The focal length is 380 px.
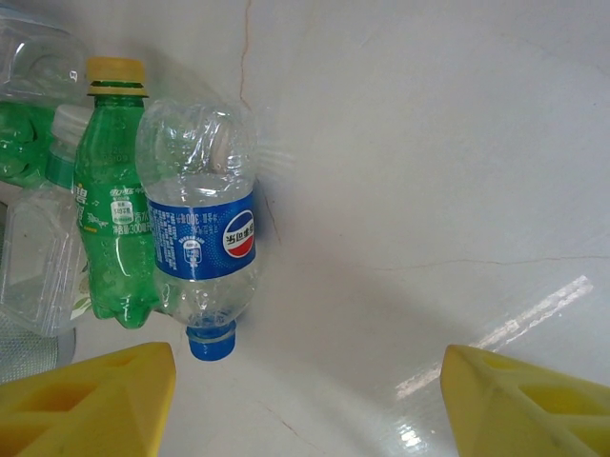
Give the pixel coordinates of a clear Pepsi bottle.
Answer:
(202, 238)

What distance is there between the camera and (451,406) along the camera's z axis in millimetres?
87

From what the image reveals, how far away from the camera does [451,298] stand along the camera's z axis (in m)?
0.189

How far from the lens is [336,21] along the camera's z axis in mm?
176

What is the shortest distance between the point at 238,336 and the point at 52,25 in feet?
0.816

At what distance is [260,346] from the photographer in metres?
0.262

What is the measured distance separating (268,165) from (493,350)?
6.09 inches

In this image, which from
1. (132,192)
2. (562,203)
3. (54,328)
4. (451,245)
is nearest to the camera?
(562,203)

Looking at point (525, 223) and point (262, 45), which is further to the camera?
point (262, 45)

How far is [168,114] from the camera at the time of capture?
172 millimetres

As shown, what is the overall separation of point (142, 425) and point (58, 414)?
0.022m

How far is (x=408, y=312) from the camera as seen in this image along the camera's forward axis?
20.3 cm

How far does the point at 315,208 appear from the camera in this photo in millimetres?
211

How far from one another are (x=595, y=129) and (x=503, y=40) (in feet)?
0.163

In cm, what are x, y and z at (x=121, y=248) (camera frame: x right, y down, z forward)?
(-10.5, 1.2, 21.6)

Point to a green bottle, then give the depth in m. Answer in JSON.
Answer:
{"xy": [112, 214], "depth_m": 0.207}

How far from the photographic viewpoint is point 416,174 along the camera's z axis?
0.589 ft

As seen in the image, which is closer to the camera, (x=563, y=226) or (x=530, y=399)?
(x=530, y=399)

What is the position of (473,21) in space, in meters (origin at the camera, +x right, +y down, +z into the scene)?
(0.069, -0.085, 0.152)
